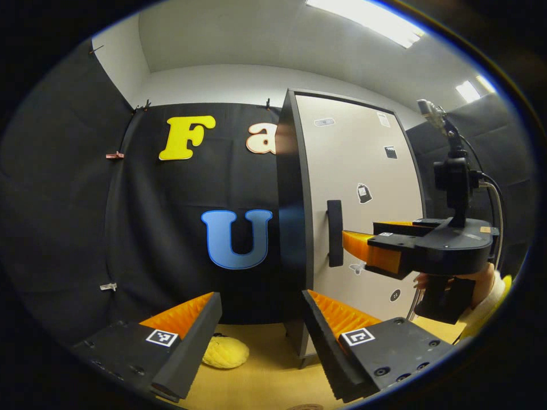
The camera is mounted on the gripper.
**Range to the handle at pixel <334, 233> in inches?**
13.4 inches.

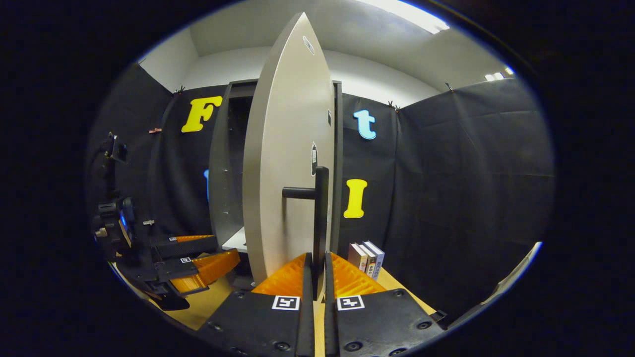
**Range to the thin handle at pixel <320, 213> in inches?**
4.9 inches.

